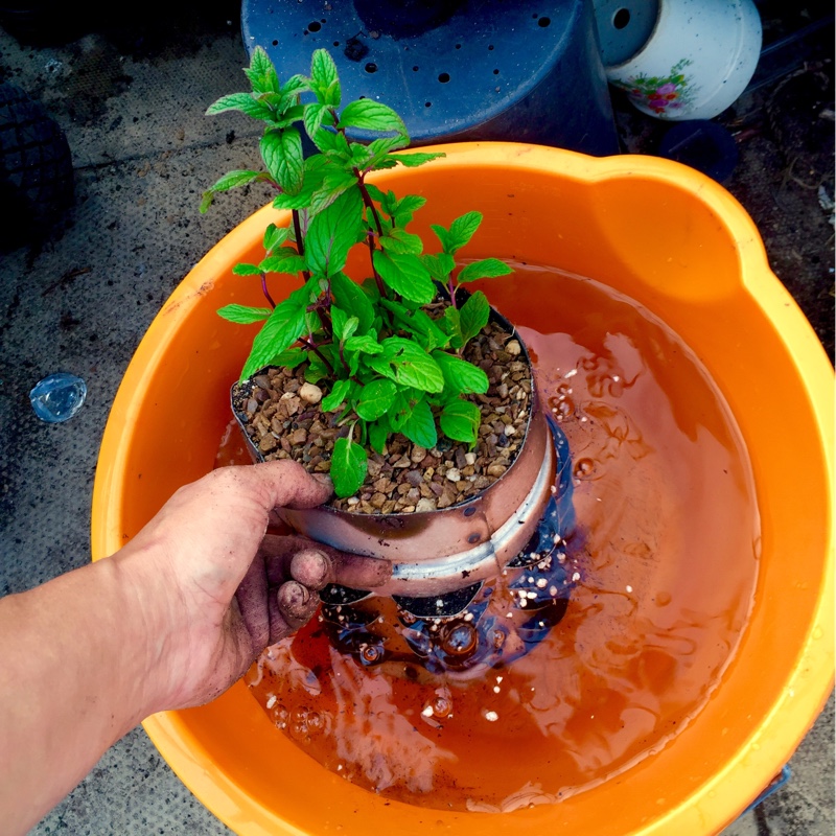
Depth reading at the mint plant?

0.415 m

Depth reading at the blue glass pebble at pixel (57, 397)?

0.687 m

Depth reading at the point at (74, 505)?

0.670 m

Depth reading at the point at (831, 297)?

0.680 m

